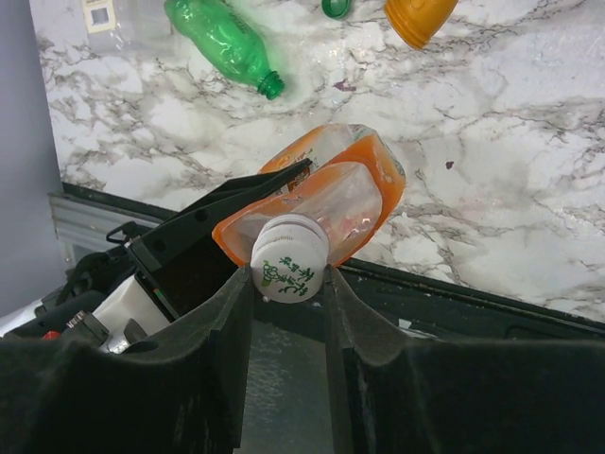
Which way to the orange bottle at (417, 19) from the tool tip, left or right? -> Right.
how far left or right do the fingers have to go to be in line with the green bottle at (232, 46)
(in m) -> Left: 0.073 m.
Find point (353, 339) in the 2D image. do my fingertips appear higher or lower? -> Higher.
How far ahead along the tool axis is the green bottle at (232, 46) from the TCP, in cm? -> 33.3 cm.
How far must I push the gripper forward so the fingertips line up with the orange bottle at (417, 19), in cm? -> 4.9 cm.
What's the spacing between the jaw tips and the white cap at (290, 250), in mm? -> 16 mm.
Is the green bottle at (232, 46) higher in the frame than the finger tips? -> Yes.
